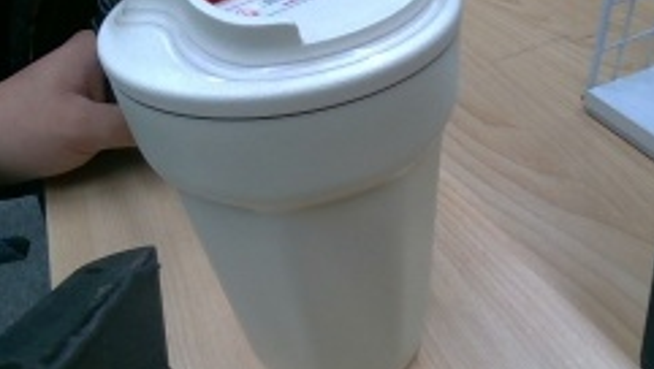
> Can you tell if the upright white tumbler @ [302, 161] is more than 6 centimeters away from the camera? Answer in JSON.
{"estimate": true}
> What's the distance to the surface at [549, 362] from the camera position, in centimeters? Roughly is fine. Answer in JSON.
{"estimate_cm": 22}
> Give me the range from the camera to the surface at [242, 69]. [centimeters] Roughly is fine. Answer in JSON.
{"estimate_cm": 13}
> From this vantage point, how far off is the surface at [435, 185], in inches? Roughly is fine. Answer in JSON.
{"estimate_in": 7}
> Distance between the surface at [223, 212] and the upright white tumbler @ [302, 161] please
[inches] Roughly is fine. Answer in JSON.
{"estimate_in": 1}
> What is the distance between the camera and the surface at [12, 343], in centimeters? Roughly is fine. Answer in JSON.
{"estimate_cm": 7}
